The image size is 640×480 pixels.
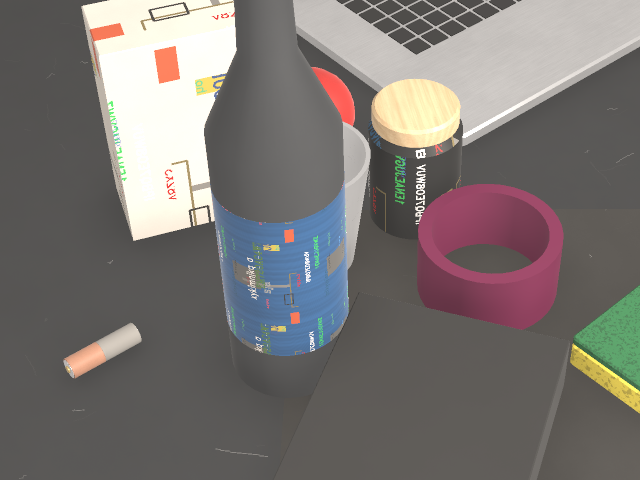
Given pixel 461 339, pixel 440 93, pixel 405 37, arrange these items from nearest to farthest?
pixel 461 339, pixel 440 93, pixel 405 37

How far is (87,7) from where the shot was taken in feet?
2.790

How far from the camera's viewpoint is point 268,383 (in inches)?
31.84

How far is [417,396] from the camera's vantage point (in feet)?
2.485

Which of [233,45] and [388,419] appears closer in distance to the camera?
[388,419]

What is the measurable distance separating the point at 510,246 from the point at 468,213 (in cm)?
4.1

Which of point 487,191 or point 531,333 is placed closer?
point 531,333

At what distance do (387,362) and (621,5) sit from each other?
46.2cm

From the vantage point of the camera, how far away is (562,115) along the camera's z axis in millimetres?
1006

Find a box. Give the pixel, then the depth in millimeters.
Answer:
(160, 102), 849 millimeters

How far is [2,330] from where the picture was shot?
866mm

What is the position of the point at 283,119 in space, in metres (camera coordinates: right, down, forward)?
(-0.019, -0.062, 0.676)

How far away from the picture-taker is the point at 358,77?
1046 millimetres

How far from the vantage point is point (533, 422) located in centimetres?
74.1

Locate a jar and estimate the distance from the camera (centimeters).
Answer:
(412, 152), 85.3 centimeters

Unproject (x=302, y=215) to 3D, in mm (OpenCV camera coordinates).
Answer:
(-10, -13, 711)

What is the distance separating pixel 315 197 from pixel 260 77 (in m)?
0.077

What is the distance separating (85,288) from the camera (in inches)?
35.09

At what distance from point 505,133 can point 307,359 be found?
293 mm
